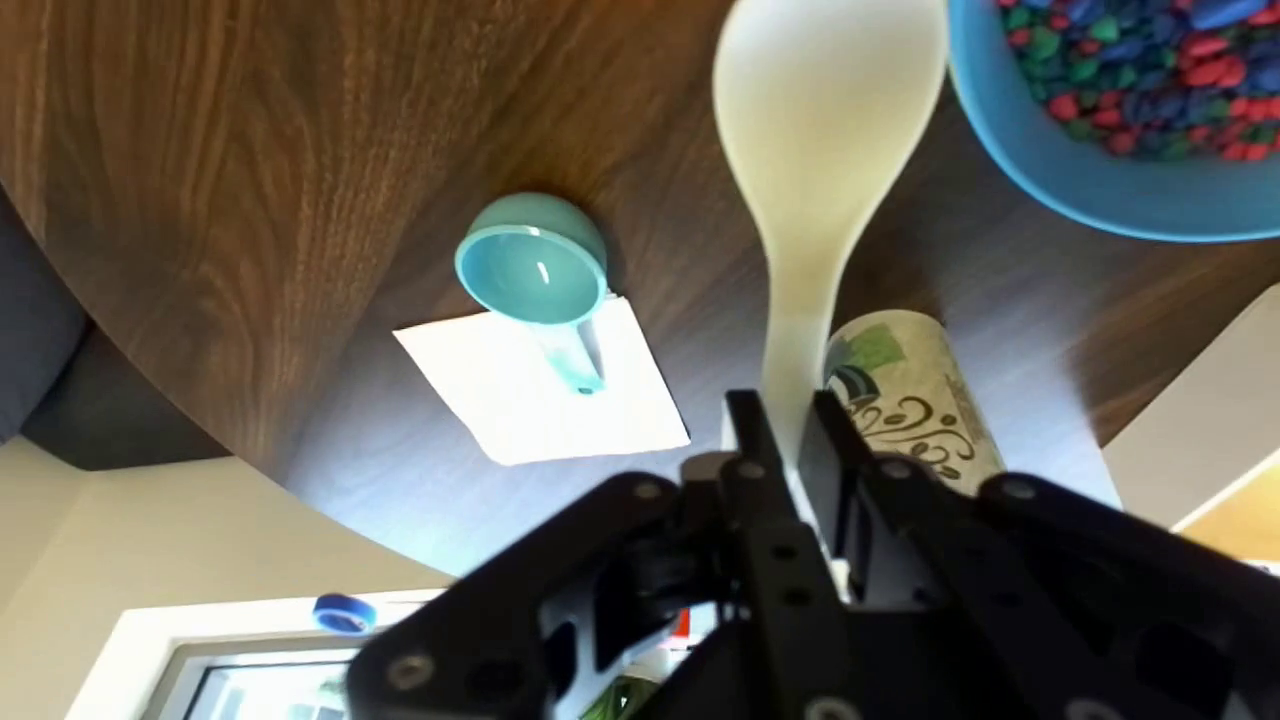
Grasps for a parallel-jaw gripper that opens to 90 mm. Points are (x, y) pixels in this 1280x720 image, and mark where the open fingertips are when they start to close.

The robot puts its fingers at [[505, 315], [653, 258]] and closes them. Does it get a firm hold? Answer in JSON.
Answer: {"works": true}

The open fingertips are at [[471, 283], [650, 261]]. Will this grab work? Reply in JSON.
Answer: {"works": true}

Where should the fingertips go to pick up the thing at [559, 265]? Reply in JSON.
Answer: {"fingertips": [[450, 231], [594, 179]]}

